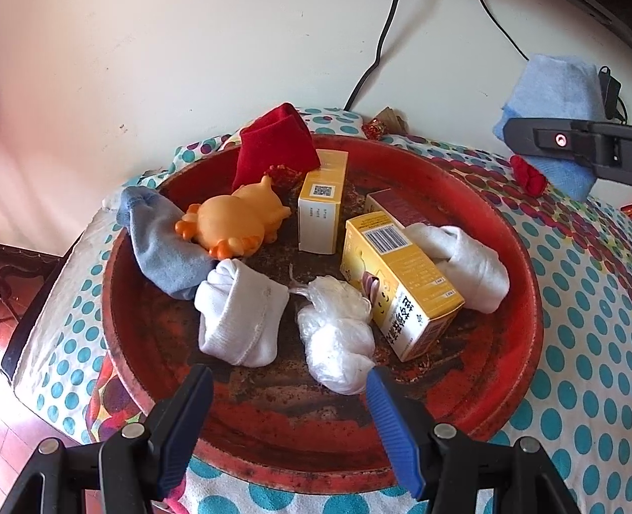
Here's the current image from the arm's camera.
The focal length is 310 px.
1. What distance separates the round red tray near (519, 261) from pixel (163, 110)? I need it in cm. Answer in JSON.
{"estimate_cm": 58.2}
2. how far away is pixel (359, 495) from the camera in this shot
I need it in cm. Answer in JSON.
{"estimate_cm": 12.6}
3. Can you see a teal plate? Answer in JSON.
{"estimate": false}
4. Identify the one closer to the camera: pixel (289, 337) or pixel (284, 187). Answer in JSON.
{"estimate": "pixel (289, 337)"}
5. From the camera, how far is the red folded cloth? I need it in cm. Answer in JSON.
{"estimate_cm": 22.0}
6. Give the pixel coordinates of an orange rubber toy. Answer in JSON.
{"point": [233, 226]}
